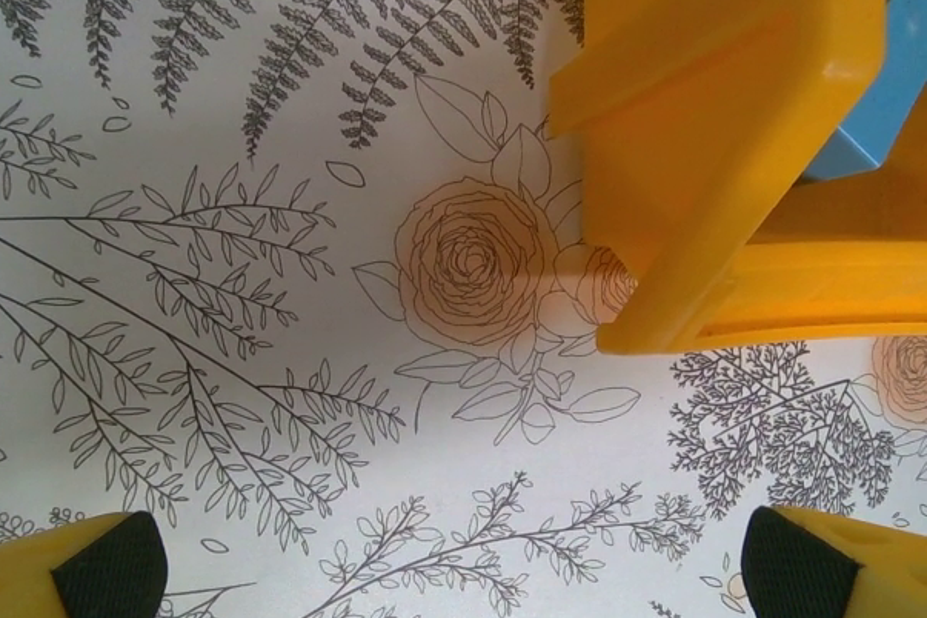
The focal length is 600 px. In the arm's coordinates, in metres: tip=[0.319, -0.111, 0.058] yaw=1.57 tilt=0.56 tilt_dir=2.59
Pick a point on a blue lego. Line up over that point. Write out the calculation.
Blue lego: pixel (873, 119)
Spot straight below the gripper: (390, 473)
Offset right in the image ≈ 0.102 m
Offset up in the image ≈ 0.077 m
Image right, in the arm's axes = (cos(yaw), sin(yaw)) = (cos(1.57), sin(1.57)) = (0.001, 1.000)
Image up, in the arm's axes = (-sin(yaw), cos(yaw)) = (-1.000, 0.001)
Move = offset right * image right + offset up * image up = 0.102 * (0.001, 1.000) + 0.077 * (-1.000, 0.001) = (-0.077, 0.102) m
New position = tip + move = (0.319, -0.111) + (-0.077, 0.102) = (0.242, -0.009) m
Length of the move = sqrt((-0.077)^2 + 0.102^2) = 0.128 m
Already lined up (within 0.02 m)? 0.128 >= 0.02, so no
